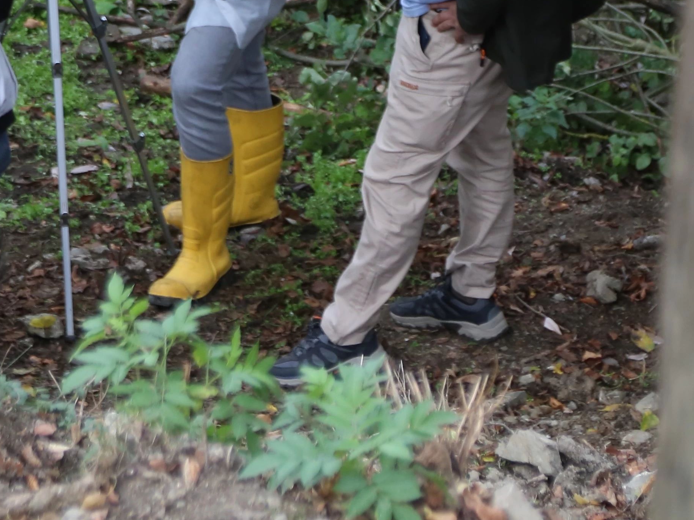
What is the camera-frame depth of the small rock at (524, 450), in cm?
791.0
